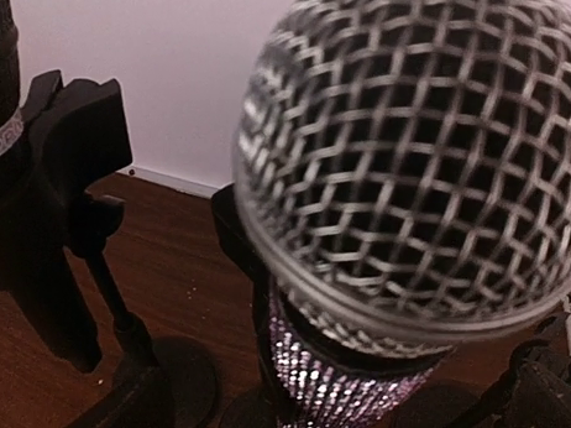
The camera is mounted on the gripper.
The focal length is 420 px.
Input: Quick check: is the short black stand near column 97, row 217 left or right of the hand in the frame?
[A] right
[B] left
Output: B
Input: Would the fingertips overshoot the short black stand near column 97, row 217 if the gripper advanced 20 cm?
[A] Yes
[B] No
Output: A
